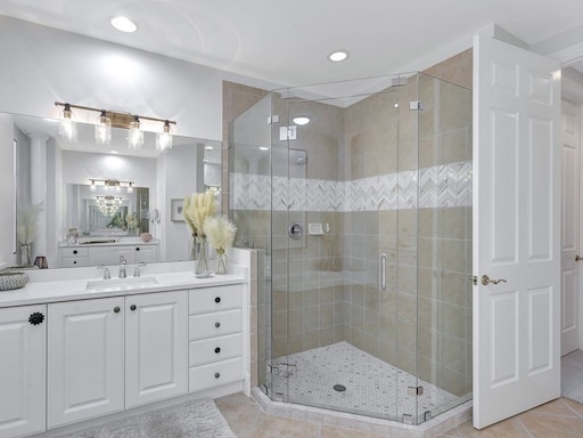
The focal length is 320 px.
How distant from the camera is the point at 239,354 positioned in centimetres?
231

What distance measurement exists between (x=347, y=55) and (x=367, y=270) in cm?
178

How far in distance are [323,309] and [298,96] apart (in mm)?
1818

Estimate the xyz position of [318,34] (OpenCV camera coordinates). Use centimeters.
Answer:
(19, -133, 237)

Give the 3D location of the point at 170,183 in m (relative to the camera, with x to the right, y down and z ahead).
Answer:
(-1.00, -0.29, 2.57)

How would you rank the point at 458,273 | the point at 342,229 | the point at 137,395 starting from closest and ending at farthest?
the point at 137,395 < the point at 458,273 < the point at 342,229

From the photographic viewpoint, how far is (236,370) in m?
2.29

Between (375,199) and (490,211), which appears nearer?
(490,211)

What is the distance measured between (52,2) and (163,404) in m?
2.64

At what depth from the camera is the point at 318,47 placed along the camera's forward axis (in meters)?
2.53

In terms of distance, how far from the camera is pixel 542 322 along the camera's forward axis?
223cm

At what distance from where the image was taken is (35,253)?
209cm

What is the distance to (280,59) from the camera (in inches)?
106

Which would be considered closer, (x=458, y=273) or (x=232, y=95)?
(x=458, y=273)

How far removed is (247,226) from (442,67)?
198 centimetres

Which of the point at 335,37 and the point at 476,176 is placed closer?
the point at 476,176

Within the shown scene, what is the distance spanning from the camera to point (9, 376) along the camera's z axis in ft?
5.14

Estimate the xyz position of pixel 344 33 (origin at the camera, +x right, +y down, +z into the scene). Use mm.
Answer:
(374, -1331, 2374)

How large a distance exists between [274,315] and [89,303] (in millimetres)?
1274

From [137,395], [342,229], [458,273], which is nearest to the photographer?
[137,395]

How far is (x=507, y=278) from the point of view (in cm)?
207

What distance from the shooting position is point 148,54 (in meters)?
2.49

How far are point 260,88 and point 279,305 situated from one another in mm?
1969
